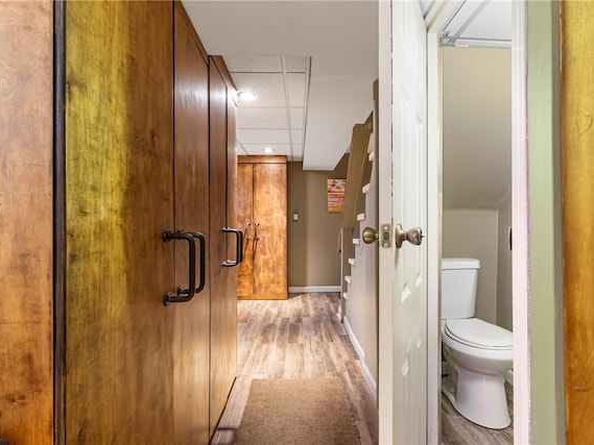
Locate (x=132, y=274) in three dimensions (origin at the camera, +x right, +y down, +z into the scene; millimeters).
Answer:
(-438, 139, 824)

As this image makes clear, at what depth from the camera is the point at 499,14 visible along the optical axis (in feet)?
4.52

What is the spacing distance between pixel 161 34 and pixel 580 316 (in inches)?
49.9

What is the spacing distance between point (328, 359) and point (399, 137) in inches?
86.1

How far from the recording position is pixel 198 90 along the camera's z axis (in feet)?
4.57

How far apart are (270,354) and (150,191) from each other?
216 cm

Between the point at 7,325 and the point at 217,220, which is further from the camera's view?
the point at 217,220

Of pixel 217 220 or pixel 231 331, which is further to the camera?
pixel 231 331

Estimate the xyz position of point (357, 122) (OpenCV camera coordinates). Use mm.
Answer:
(534, -881, 2690)

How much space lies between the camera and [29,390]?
555 millimetres

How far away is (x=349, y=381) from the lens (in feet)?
7.11

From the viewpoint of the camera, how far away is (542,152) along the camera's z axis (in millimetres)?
499

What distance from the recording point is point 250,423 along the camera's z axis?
1.71 meters

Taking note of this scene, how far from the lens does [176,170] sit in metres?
1.13

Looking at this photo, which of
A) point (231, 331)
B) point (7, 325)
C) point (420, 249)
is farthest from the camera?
point (231, 331)

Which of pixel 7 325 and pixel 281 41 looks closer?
pixel 7 325

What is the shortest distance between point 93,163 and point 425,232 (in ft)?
4.03

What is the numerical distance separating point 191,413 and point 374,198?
5.01 ft

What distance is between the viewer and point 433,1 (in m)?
1.24

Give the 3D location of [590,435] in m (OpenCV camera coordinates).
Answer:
(0.42, 0.30, 0.43)

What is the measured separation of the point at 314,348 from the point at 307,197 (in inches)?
116

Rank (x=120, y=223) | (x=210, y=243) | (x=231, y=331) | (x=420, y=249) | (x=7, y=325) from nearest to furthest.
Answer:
(x=7, y=325) < (x=120, y=223) < (x=420, y=249) < (x=210, y=243) < (x=231, y=331)

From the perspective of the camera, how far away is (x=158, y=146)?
38.3 inches
